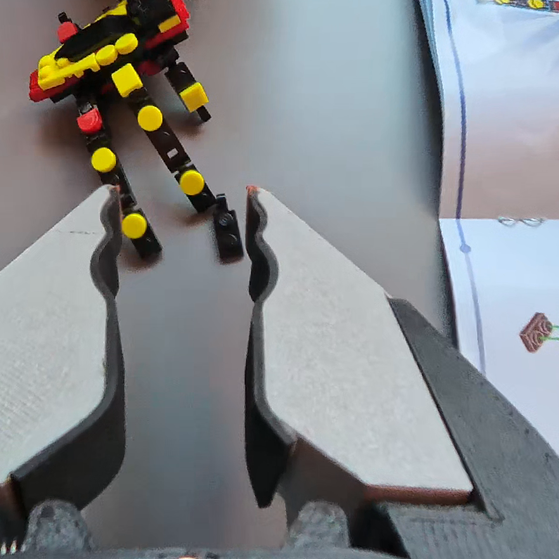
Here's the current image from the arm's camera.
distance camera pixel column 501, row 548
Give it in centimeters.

It's about 6.6 centimeters away.

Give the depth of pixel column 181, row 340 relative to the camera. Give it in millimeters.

Maybe 162 millimeters.

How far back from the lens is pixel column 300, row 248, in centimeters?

Depth: 11.0 centimeters.

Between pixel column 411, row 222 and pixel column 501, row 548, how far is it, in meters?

Straight line: 0.122 meters.

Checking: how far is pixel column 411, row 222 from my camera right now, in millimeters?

176 millimeters from the camera.

